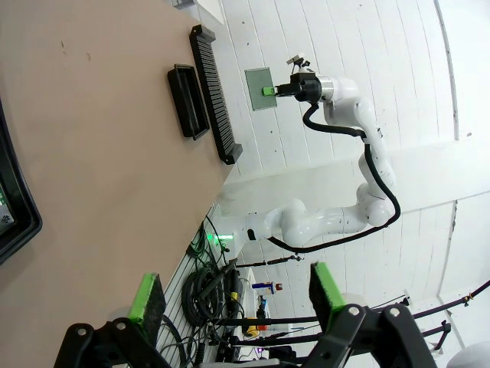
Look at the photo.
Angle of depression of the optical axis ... 12°
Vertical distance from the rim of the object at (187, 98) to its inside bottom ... 2.0 centimetres
